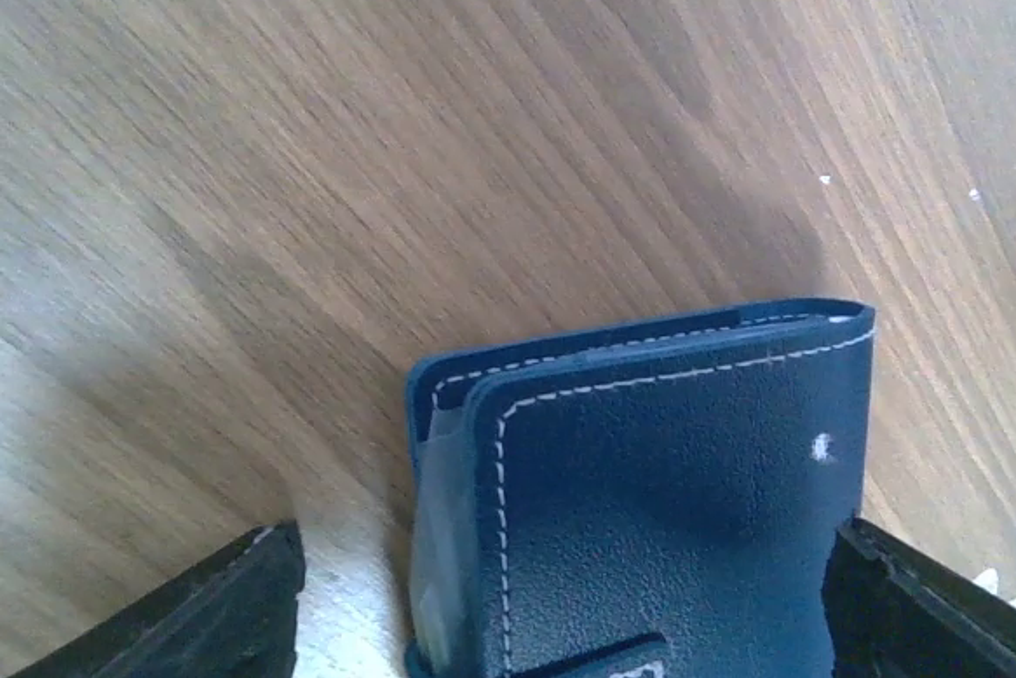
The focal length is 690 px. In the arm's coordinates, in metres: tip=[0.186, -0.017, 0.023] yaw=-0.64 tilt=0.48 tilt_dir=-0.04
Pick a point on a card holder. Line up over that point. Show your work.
Card holder: at (663, 508)
Where the gripper would land: (560, 567)
Offset right in the image ≈ 0.013 m
Offset up in the image ≈ 0.010 m
Image right, in the arm's axes = (cos(yaw), sin(yaw)) = (cos(-0.64), sin(-0.64)) = (0.802, -0.597)
Image up, in the arm's axes = (-sin(yaw), cos(yaw)) = (0.597, 0.802)
Move = offset right × image right + offset up × image up = 0.013 × (0.802, -0.597) + 0.010 × (0.597, 0.802) = (0.016, 0.000) m
New position = tip + move = (0.186, -0.017) + (0.016, 0.000) = (0.202, -0.017) m
Length of the move = √(0.016² + 0.000²) = 0.016 m
Already lined up (within 0.02 m)? 0.016 < 0.02, so yes
